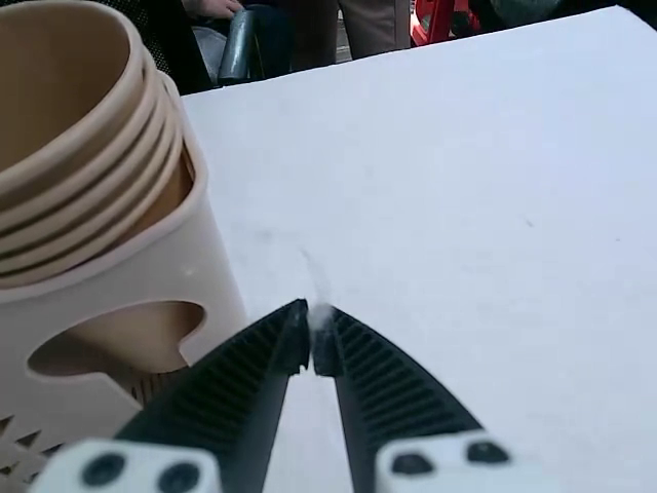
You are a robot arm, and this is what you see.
How much distance separates the camera from pixel <283, 165>?
A. 54 centimeters
B. 34 centimeters
B
what depth is pixel <481, 215> at
A. 92 centimeters
B. 18 centimeters
C. 53 centimeters
D. 30 centimeters
D
For pixel <194, 99> and pixel <493, 175>, how much farther from the camera is the first?
A. 12 centimeters
B. 7 centimeters
B
What's the depth to pixel <441, 302>?
A. 96 centimeters
B. 51 centimeters
C. 27 centimeters
D. 14 centimeters
C
Pixel <194, 99> and pixel <283, 165>: distance?
A. 12 centimeters
B. 7 centimeters
A
Q: distance between pixel <321, 393> and pixel <441, 302>?
A. 2 centimeters
B. 9 centimeters
C. 5 centimeters
D. 3 centimeters
B
